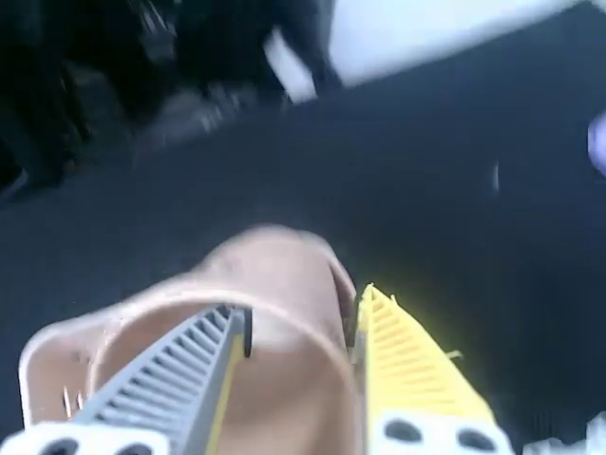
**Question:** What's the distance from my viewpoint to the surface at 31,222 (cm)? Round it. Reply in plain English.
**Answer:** I'd estimate 40 cm.

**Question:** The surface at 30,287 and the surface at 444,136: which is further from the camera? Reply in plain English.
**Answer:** The surface at 444,136 is more distant.

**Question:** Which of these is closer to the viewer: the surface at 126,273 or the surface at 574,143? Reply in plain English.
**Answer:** The surface at 126,273 is closer.

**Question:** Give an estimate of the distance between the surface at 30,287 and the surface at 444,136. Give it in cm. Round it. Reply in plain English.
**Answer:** Somewhere around 42 cm.

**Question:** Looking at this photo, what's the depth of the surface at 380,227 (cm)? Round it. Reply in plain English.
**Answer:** Somewhere near 41 cm.

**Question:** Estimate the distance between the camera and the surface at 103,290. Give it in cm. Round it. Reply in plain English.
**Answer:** The surface at 103,290 sits about 37 cm away.

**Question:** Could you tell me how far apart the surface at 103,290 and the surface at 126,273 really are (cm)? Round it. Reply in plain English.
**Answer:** Around 2 cm.

